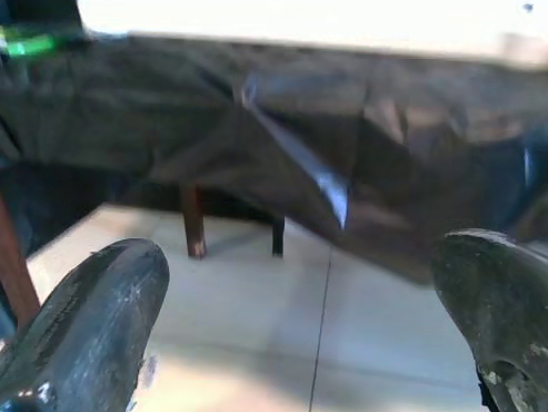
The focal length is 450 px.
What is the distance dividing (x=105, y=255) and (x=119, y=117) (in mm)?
323

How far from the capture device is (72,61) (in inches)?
17.50

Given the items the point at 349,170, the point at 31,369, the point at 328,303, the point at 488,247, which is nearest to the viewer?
the point at 31,369

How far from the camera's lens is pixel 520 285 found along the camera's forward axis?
0.233 feet

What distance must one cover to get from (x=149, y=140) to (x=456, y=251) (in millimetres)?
339

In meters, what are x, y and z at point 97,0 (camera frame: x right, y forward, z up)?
(-0.220, 0.555, 0.256)

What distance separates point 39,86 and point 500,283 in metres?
0.414

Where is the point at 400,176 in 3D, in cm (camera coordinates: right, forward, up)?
(10.2, 35.8, 2.3)

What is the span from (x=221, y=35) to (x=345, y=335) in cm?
66.9

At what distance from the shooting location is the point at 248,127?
360mm

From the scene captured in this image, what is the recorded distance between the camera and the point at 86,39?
54.0 cm

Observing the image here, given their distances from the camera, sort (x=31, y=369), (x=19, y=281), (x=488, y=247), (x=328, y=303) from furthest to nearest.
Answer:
(x=328, y=303)
(x=19, y=281)
(x=488, y=247)
(x=31, y=369)

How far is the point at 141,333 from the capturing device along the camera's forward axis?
0.081 m

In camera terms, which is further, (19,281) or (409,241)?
(19,281)

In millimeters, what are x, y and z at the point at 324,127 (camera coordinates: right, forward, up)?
(40, 354, 62)

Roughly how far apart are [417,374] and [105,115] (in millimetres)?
767

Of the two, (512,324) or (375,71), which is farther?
(375,71)

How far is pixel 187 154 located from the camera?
15.41 inches

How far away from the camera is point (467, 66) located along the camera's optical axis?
455mm

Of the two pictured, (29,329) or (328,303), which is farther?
(328,303)

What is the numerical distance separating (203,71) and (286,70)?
7.4cm

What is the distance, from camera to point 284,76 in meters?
0.388

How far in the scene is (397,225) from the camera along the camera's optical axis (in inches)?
14.82
